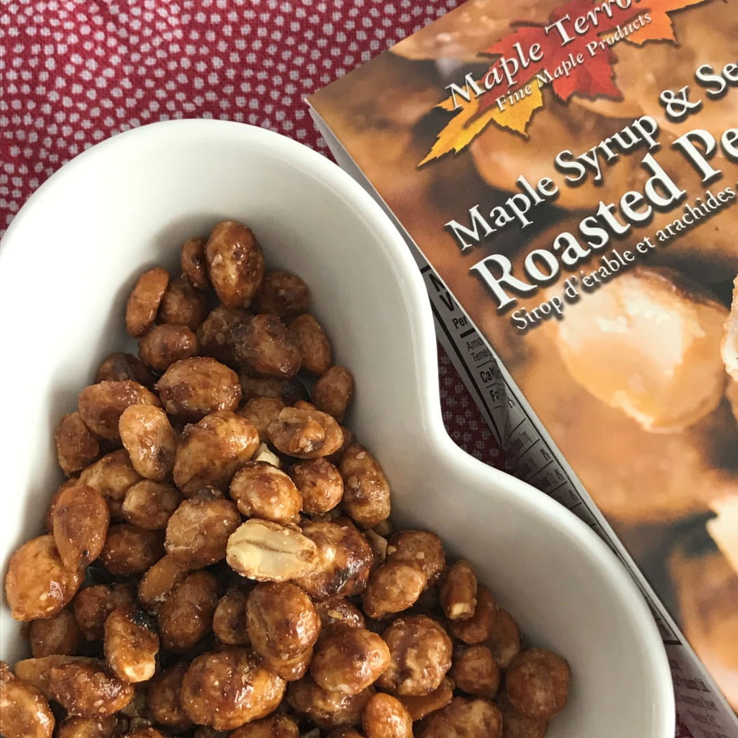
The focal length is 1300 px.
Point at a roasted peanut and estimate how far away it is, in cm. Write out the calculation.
Pixel: (229, 689)
Endpoints: (182, 691), (284, 688)
Apparent size = √((284 - 182)² + (691 - 688)²) = 102 px
Physical size ≈ 1.6 cm
Distance from the camera = focal length · physical size / apparent size = 1300 · 1.6 / 102 = 20.4 cm
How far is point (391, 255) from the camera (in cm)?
21.6
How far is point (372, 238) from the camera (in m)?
0.218
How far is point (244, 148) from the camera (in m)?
0.219
